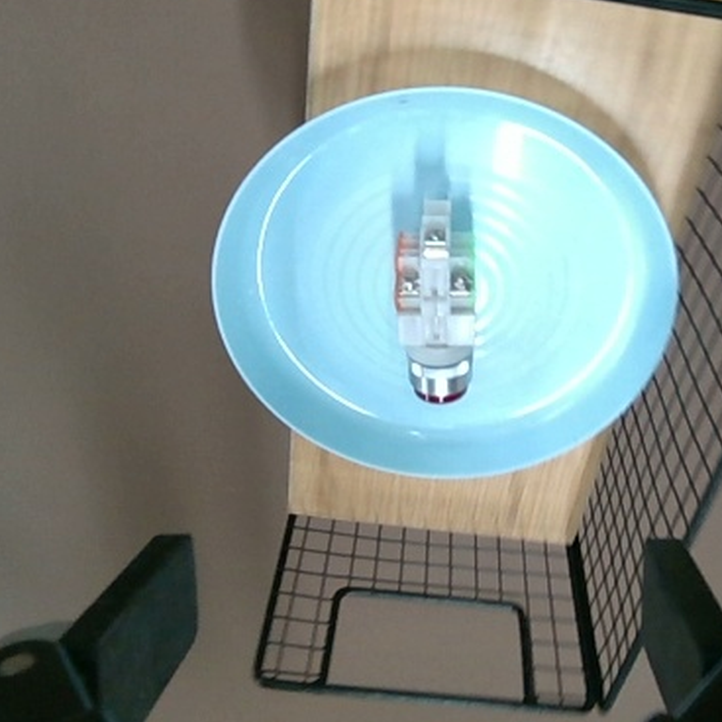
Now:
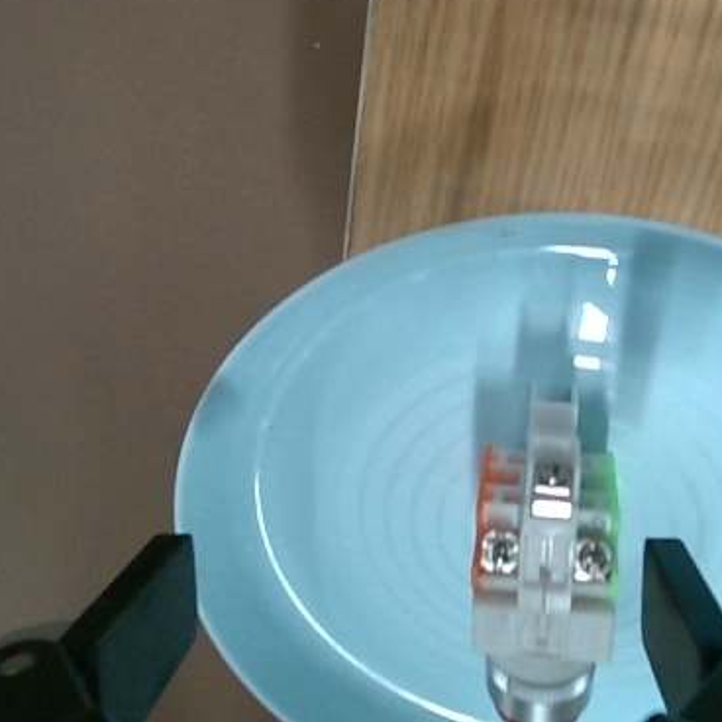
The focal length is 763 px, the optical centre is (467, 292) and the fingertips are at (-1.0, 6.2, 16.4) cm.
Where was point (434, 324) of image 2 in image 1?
[364, 159]
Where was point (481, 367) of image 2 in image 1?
[394, 185]
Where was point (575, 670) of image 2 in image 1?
[459, 356]
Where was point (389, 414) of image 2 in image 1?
[339, 219]
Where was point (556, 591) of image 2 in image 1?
[441, 302]
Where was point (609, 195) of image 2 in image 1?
[461, 77]
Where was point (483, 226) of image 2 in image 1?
[389, 97]
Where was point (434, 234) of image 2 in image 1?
[360, 103]
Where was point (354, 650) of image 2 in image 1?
[324, 380]
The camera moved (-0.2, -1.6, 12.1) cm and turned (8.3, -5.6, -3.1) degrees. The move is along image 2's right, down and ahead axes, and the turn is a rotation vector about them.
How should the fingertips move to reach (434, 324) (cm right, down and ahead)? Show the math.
In image 1: (364, 159)
Lens distortion: small
With the camera's turn undone = (364, 159) rotated by (-8.3, 5.6, 3.1) degrees = (444, 268)
Disparity in y = 268 - 324 = -56 px
Pixels from centre = 268 - 292 = -24 px
Depth = (focal length * move down - pixels from centre * move ahead) / disparity = (763 * (-1.6) - (-24) * 12.1) / (-56) = (-1220.8 - (-290.4)) / (-56) = -930.4 / (-56) = 16.6 cm
Right of the camera = (x - centre x) * depth / focal length = (434 - 467) * 16.6 / 763 = -0.7 cm
Down from the camera = (y - centre y) * depth / focal length = (324 - 292) * 16.6 / 763 = 0.7 cm
From the fingertips = (right, down, depth) - fingertips = (-0.7, 0.7, 16.6) - (-1.0, 6.2, 16.4) = (0.3, -5.5, 0.2) cm
Would the fingertips close on that exact spot? no
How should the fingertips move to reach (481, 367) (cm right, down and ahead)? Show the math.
In image 1: (394, 185)
Lens distortion: small
With the camera's turn undone = (394, 185) rotated by (-8.3, 5.6, 3.1) degrees = (472, 295)
Disparity in y = 295 - 367 = -72 px
Pixels from centre = 295 - 292 = 3 px
Depth = (focal length * move down - pixels from centre * move ahead) / disparity = (763 * (-1.6) - 3 * 12.1) / (-72) = (-1220.8 - 36.3) / (-72) = -1257.1 / (-72) = 17.5 cm
Right of the camera = (x - centre x) * depth / focal length = (481 - 467) * 17.5 / 763 = 0.3 cm
Down from the camera = (y - centre y) * depth / focal length = (367 - 292) * 17.5 / 763 = 1.7 cm
From the fingertips = (right, down, depth) - fingertips = (0.3, 1.7, 17.5) - (-1.0, 6.2, 16.4) = (1.3, -4.5, 1.1) cm
Would the fingertips close on that exact spot? no
